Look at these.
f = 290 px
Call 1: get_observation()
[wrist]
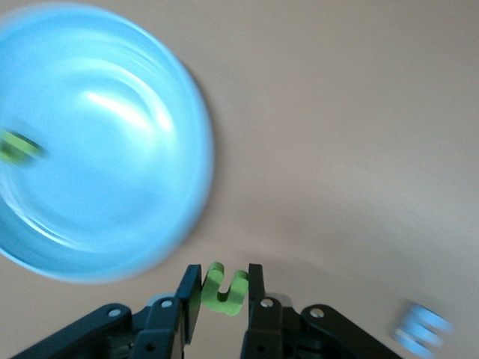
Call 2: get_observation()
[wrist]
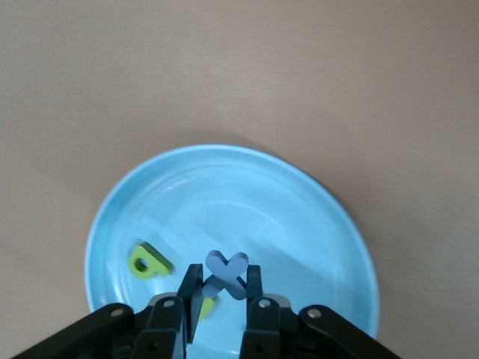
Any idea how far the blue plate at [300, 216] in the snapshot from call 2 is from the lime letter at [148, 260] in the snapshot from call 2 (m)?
0.116
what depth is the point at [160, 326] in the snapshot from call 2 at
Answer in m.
0.097
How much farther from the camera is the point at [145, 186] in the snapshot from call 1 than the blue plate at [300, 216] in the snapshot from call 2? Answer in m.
0.040
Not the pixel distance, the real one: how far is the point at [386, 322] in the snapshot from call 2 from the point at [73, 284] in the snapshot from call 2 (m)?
0.249
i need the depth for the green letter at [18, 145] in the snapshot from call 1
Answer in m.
0.227
